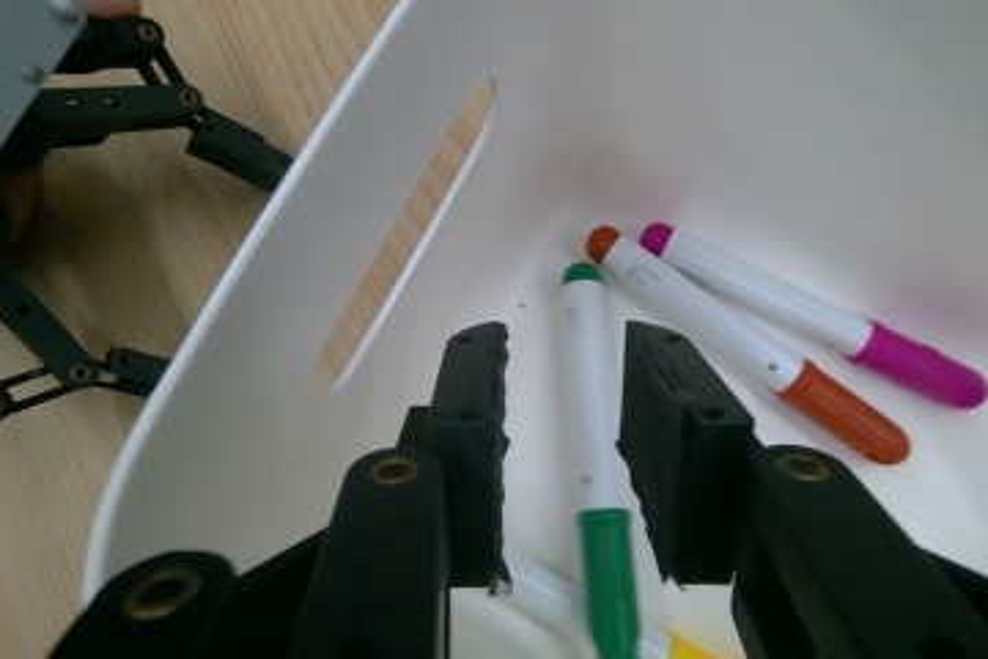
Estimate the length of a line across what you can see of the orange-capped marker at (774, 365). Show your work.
True size ≈ 14.2 cm
Edges: (591, 237), (904, 456)
Apparent size = sqrt((904 - 591)^2 + (456 - 237)^2) = 382 px
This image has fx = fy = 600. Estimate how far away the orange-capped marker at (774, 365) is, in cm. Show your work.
Distance from the camera = focal length * true size / apparent size = 600 * 14.2 / 382 = 22.3 cm
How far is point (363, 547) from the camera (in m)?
0.058
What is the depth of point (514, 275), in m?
0.222
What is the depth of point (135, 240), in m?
0.241
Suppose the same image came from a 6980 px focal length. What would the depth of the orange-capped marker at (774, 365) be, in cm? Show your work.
Distance from the camera = focal length * true size / apparent size = 6980 * 14.2 / 382 = 259.5 cm
